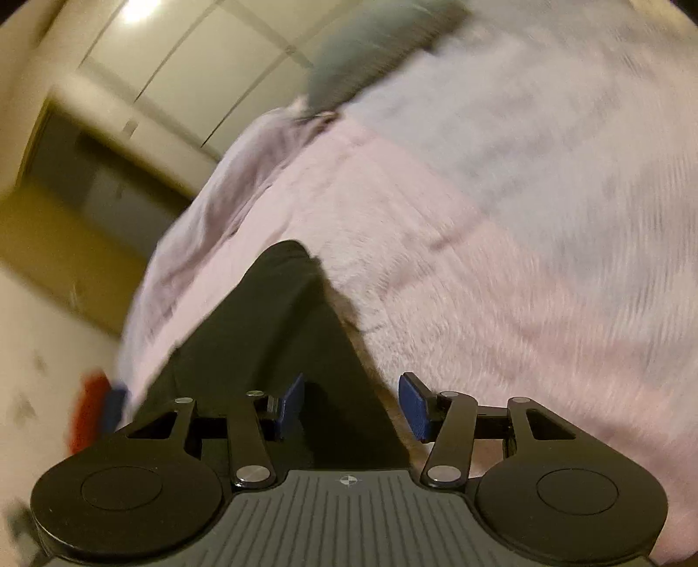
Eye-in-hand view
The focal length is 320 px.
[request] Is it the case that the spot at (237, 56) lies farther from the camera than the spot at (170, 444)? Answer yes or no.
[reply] yes
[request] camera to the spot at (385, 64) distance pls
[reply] Looking through the camera, the spot at (385, 64) is about 50.5 cm away.
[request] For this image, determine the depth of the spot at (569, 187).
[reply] From the viewpoint of this photo, the spot at (569, 187) is 15.1 cm away.
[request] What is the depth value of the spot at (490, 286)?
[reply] From where the picture was taken, the spot at (490, 286) is about 16.9 cm away.
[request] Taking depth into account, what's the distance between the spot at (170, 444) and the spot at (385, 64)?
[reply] In the real scene, the spot at (170, 444) and the spot at (385, 64) are separated by 67.5 cm, point to point.
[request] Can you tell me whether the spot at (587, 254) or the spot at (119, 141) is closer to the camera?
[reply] Depth-wise, of the spot at (587, 254) and the spot at (119, 141), the nearer is the spot at (587, 254).
